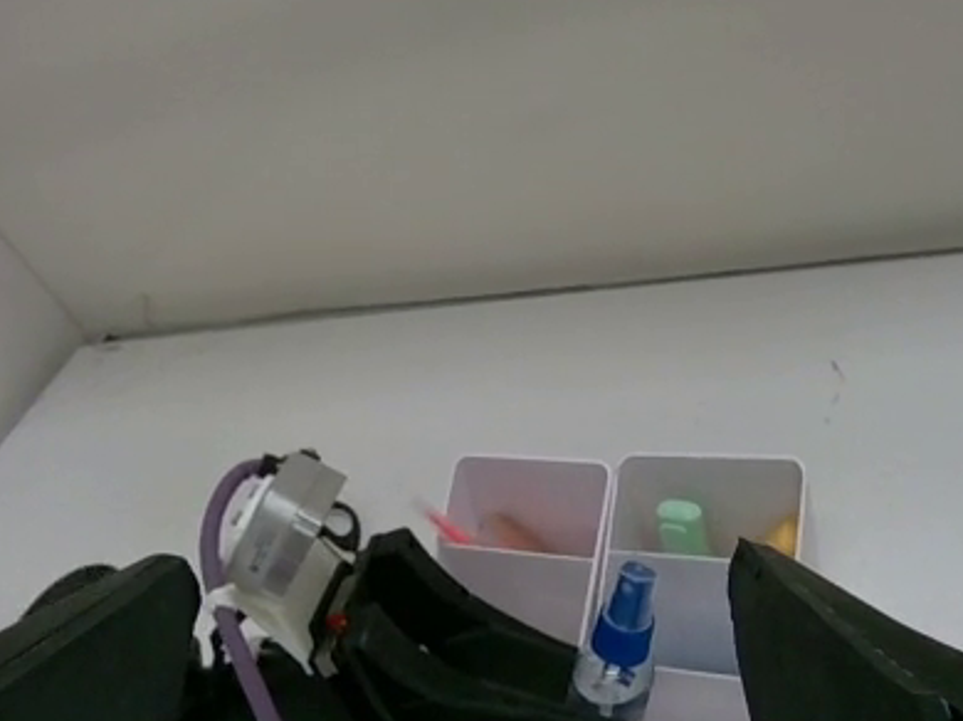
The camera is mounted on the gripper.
The lateral move that lines the hand up with the green highlighter at (682, 534) is 10.0 centimeters to the right.
In the gripper's forward direction, the gap from the tips to the organiser at (546, 586) measures 19.8 centimeters.
Relative to the end effector, the organiser at (546, 586) falls on the right.
